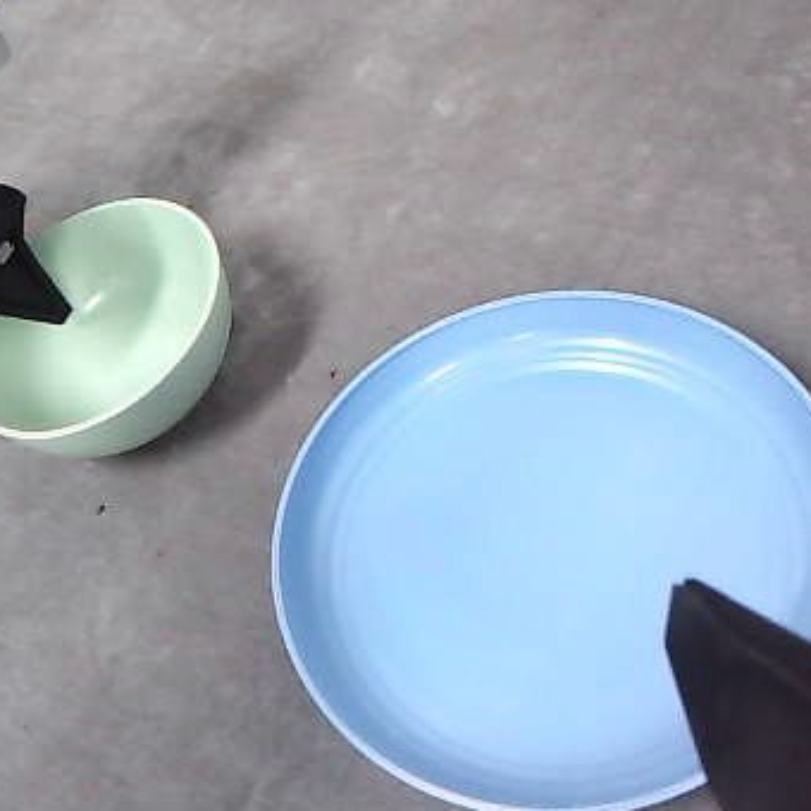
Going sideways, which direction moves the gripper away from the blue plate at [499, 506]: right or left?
left
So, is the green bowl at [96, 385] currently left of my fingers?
yes
